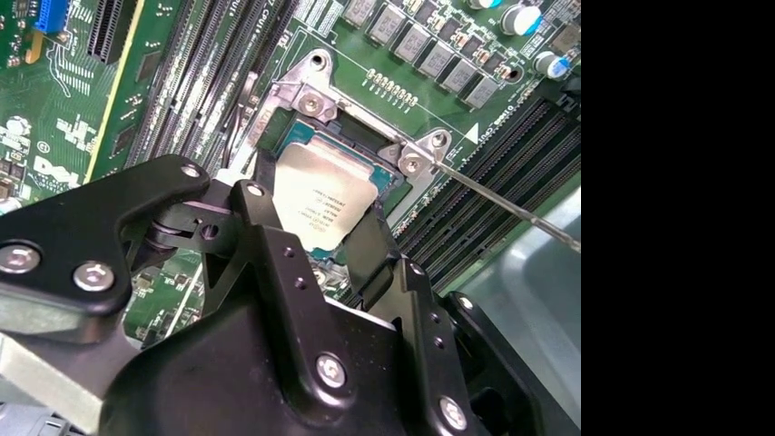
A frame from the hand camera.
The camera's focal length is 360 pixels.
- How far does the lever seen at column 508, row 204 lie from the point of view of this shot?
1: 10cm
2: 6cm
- 1
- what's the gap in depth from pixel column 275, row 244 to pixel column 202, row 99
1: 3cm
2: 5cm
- 2
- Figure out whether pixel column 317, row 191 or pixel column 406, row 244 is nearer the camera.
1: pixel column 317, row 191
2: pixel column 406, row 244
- 1
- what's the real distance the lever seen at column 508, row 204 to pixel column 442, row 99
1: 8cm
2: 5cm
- 2
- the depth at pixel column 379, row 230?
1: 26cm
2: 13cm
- 2
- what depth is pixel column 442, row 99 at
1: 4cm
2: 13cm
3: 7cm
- 2
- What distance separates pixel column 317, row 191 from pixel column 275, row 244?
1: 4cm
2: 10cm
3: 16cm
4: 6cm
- 4
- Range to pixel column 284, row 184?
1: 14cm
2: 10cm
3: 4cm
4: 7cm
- 1
